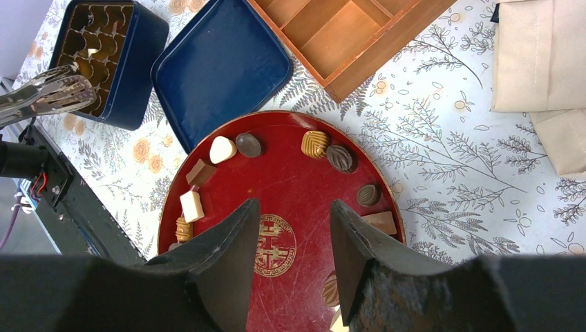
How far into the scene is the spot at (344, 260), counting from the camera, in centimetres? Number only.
10.3
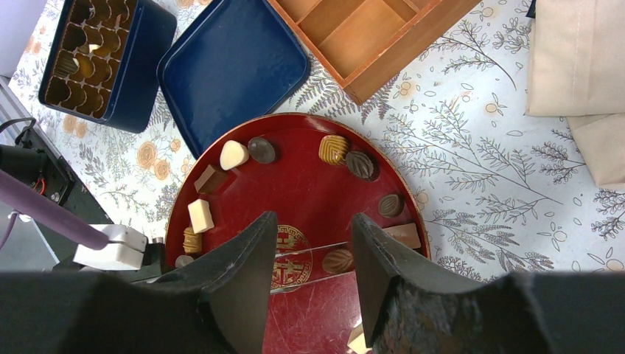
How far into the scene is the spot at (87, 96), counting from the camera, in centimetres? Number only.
46.0
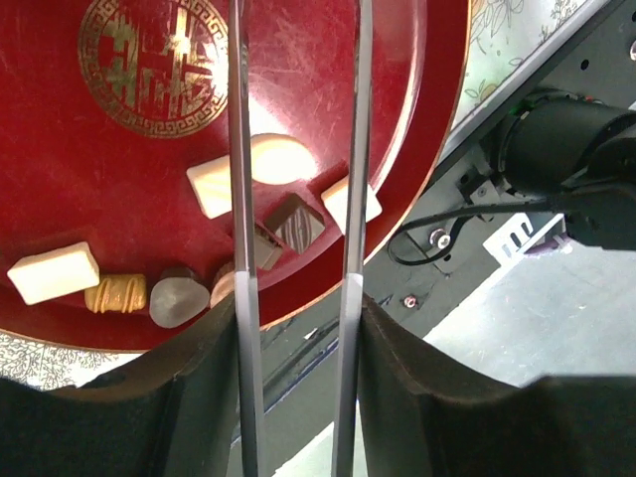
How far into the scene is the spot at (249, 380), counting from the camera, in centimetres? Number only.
11.8
